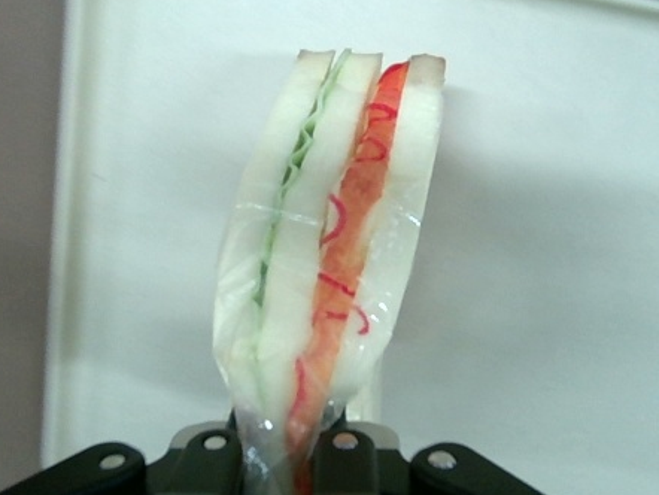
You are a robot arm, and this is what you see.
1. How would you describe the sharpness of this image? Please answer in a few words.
Slightly soft and grainy
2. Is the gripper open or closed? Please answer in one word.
Closed
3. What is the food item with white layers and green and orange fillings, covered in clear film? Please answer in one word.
Sandwich
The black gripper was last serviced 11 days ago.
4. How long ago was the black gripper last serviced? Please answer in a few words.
11 days ago
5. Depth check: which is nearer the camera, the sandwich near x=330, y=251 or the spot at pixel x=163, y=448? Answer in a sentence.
It's the sandwich near x=330, y=251.
